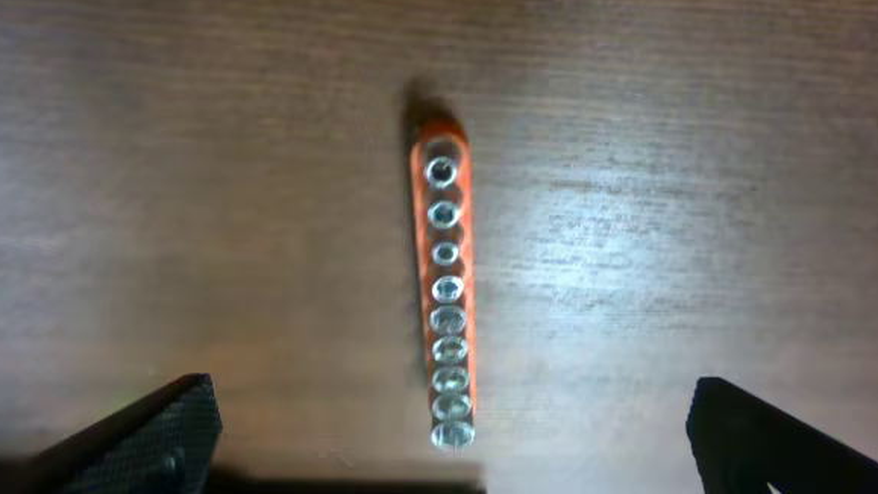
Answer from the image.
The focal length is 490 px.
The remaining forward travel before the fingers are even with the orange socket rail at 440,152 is 0.056 m.
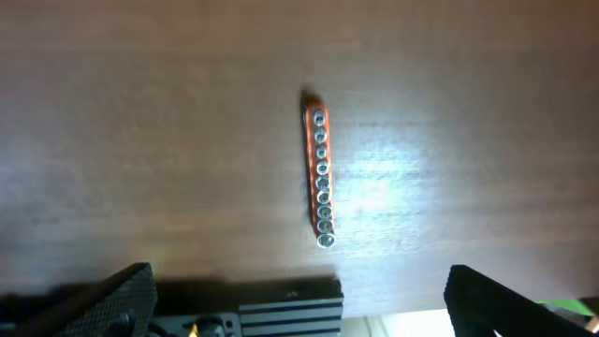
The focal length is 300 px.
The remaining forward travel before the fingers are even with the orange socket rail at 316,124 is 0.132 m.
